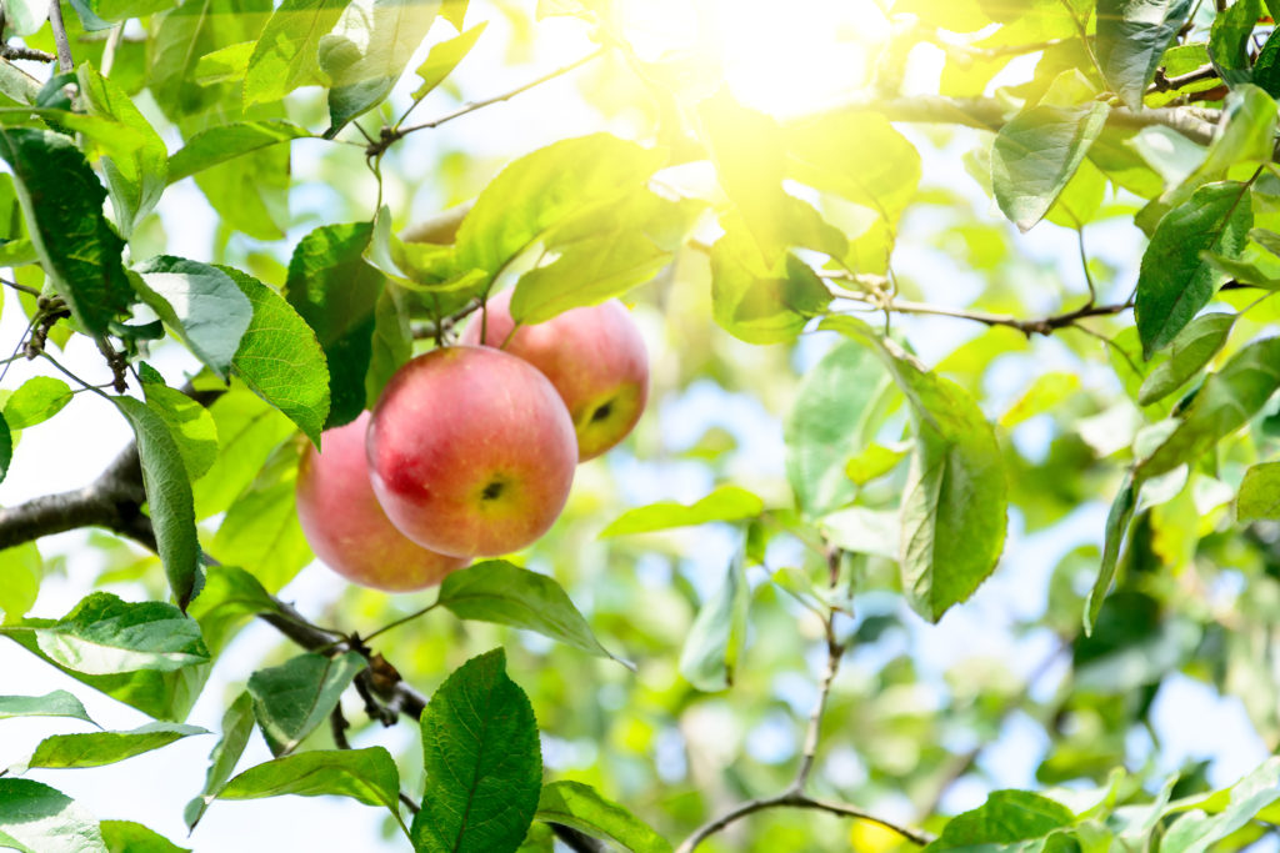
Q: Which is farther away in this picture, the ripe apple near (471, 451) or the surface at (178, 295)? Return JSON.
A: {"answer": "ripe apple near (471, 451)"}
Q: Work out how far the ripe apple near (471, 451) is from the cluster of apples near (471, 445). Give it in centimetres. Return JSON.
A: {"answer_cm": 0.3}
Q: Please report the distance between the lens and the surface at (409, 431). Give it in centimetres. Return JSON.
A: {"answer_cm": 66.5}
